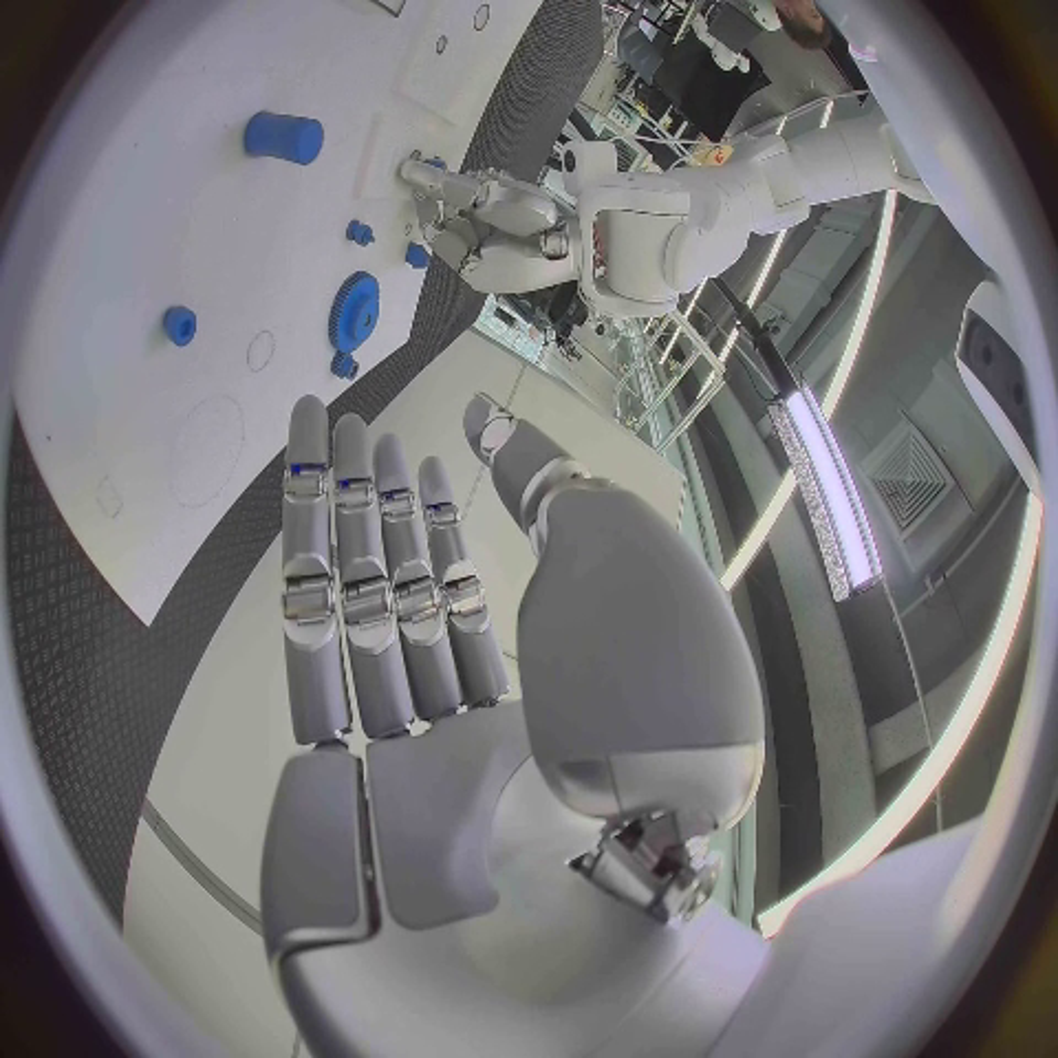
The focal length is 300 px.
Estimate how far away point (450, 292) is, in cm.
45.9
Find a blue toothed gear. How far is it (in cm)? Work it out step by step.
Pixel: (353, 314)
Edges: (344, 354), (364, 273)
Size in the image = sqrt((364 - 344)^2 + (354 - 273)^2) = 83 px
Actual size: about 6.2 cm
Depth = focal length * actual size / size in the image = 300 * 6.2 / 83 = 22.4 cm
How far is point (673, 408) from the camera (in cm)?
315.8
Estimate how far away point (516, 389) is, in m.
1.400
